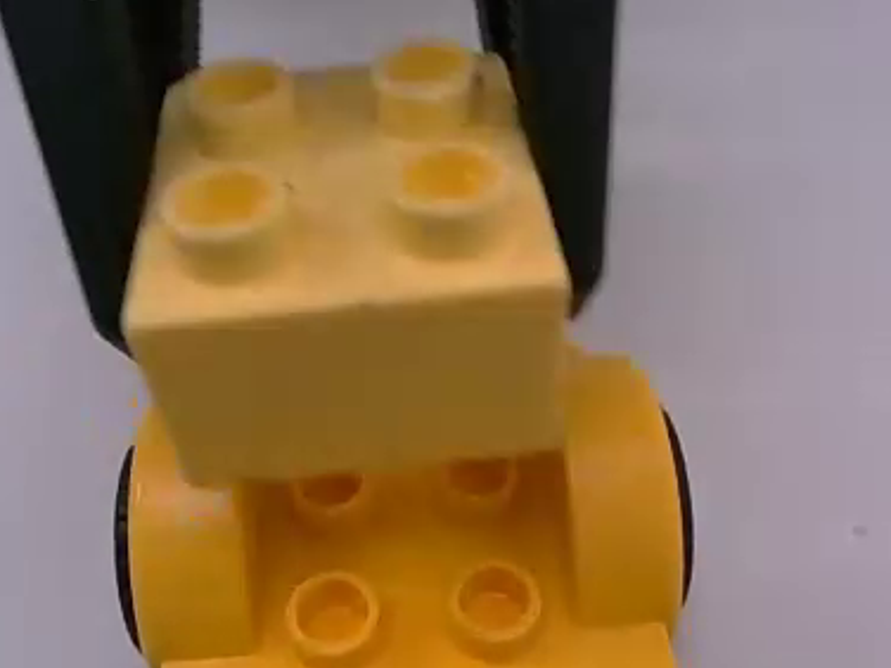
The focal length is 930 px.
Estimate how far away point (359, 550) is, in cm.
10.1
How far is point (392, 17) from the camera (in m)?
0.22
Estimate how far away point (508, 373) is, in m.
0.07
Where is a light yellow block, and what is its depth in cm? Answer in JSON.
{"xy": [349, 290], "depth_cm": 6.9}
